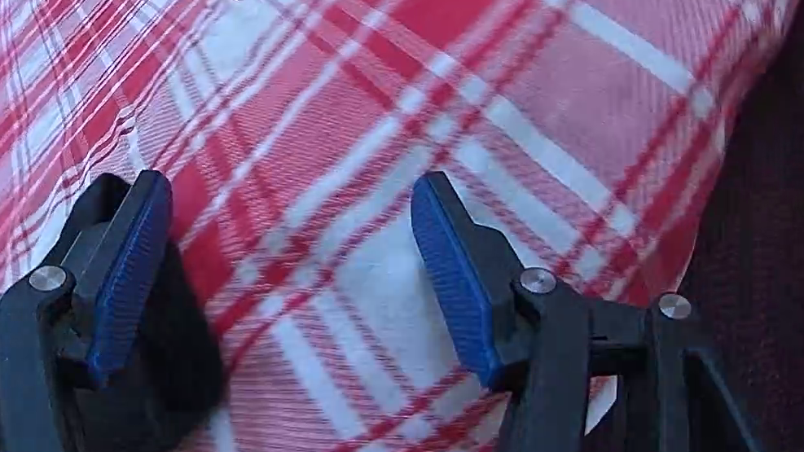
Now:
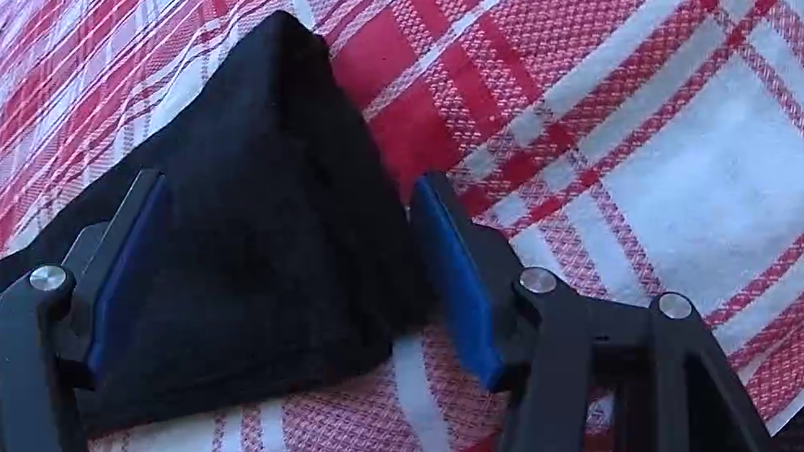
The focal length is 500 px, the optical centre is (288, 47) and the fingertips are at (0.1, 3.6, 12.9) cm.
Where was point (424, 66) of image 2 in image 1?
[216, 206]
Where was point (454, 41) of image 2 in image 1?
[236, 186]
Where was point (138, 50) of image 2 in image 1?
[16, 192]
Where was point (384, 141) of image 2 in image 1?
[191, 267]
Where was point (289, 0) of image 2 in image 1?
[126, 150]
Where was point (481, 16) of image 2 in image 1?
[253, 163]
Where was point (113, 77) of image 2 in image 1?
out of view
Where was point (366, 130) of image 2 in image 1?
[180, 260]
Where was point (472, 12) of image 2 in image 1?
[248, 160]
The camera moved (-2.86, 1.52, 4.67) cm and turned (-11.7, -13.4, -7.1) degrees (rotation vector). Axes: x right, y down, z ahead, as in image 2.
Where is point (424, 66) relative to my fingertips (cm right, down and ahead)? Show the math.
Same point in image 1: (216, 206)
Lens distortion: too large to triangulate
Depth ≈ 14.4 cm
Right of the camera = (x − centre x) × depth ÷ focal length = (424 − 288) × 14.4 ÷ 500 = 3.9 cm
Down from the camera = (y − centre y) × depth ÷ focal length = (66 − 47) × 14.4 ÷ 500 = 0.5 cm
From the fingertips = (right, down, depth) − fingertips = (3.9, 0.5, 14.4) − (0.1, 3.6, 12.9) = (3.8, -3.1, 1.5) cm
Would the fingertips close on that exact spot? no
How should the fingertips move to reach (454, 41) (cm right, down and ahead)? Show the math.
Same point in image 1: (236, 186)
Lens distortion: too large to triangulate
Depth ≈ 13.9 cm
Right of the camera ≈ 4.8 cm
Down from the camera ≈ -0.2 cm
From the fingertips = (right, down, depth) − fingertips = (4.8, -0.2, 13.9) − (0.1, 3.6, 12.9) = (4.7, -3.8, 1.0) cm
Would the fingertips close on that exact spot? no
